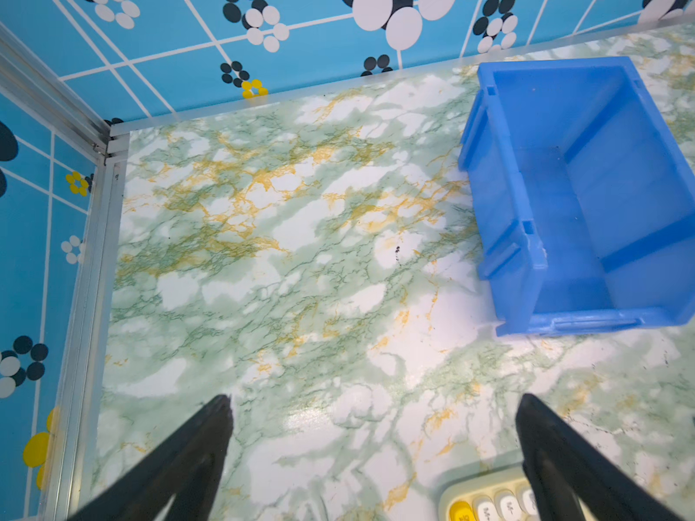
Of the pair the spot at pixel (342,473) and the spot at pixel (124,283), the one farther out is the spot at pixel (124,283).
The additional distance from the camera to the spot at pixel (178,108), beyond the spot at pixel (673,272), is 21 cm.
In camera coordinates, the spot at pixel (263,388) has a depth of 30 cm.
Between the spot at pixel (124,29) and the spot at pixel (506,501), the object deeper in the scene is the spot at pixel (124,29).
